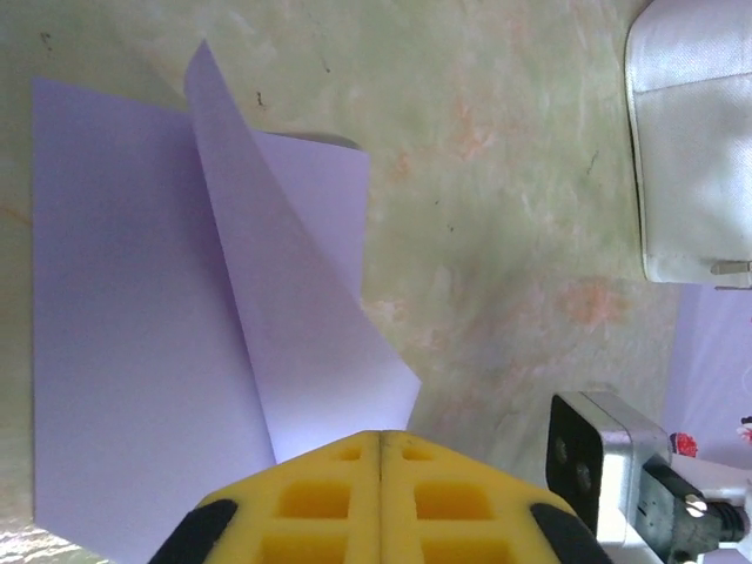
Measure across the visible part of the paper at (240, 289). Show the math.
Physical size ≈ 10.1 cm
Edge pixels: (34, 332), (361, 264)
Size in the image = √((361 - 34)² + (332 - 264)²) = 334 px
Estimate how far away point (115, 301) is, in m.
0.113
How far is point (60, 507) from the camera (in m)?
0.108
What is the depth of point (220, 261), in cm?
13.3
